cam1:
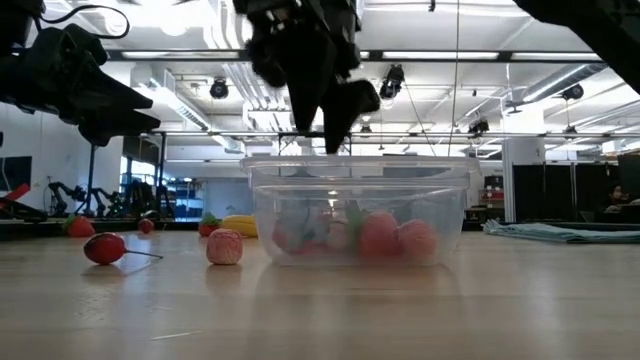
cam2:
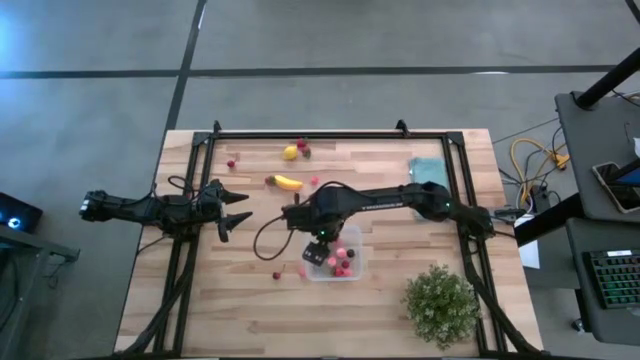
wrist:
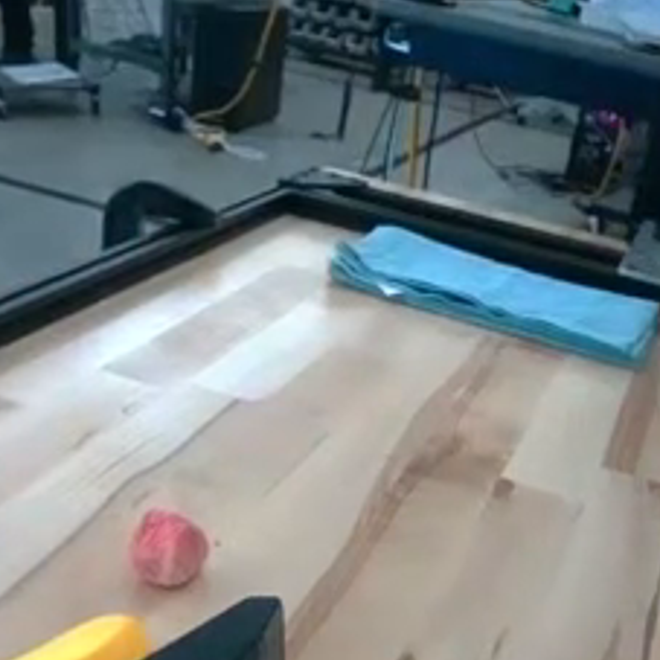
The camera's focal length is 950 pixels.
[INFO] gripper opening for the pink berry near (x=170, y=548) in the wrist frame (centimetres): 2.8
